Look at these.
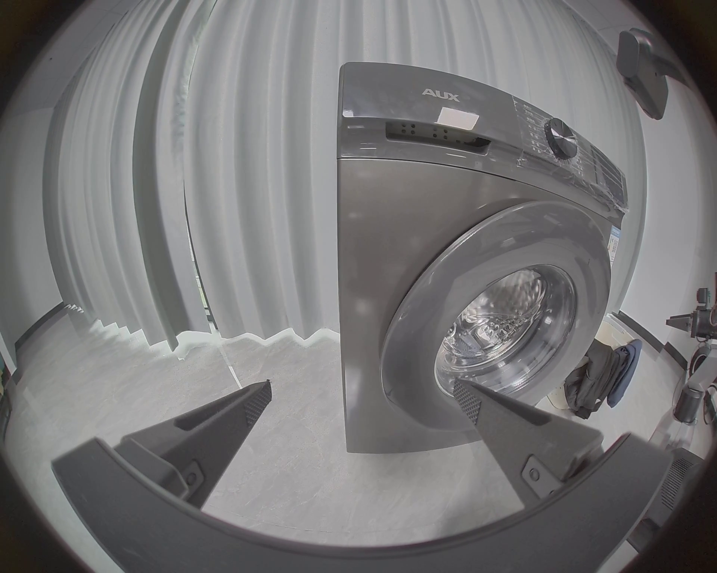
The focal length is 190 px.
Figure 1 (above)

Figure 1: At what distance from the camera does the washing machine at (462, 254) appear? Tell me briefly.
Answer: 20.0 cm from the camera.
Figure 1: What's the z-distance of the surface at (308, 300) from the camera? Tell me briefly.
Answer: Close to 87.5 cm.
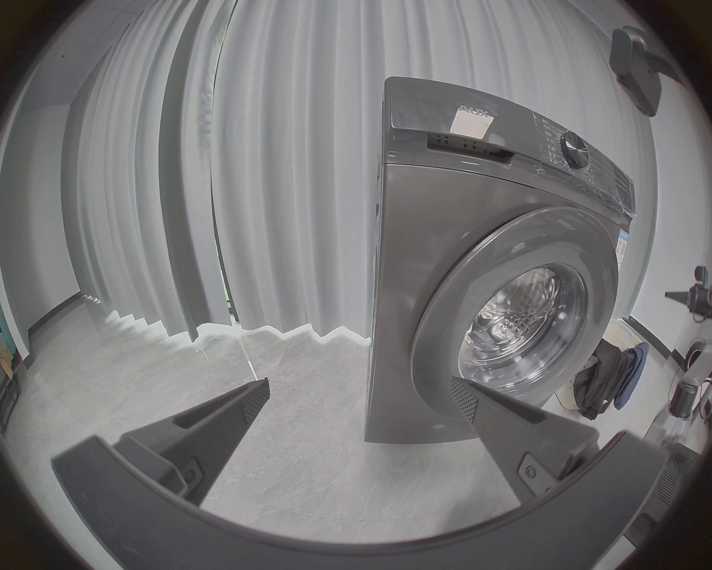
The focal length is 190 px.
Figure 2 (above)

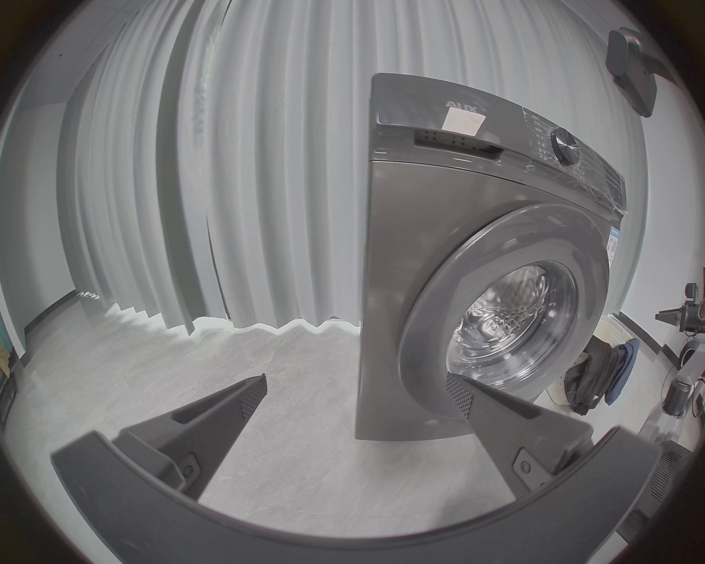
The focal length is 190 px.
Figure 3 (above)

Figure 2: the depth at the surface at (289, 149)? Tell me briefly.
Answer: 67.1 cm.
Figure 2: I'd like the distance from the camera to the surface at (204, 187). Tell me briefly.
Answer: Maybe 68.5 cm.
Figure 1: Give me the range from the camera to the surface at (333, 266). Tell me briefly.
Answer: The camera is 79.8 cm from the surface at (333, 266).
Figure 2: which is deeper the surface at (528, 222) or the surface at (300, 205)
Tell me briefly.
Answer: The surface at (300, 205) is farther.
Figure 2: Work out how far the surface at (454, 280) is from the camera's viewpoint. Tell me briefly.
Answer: 23.3 cm from the camera.
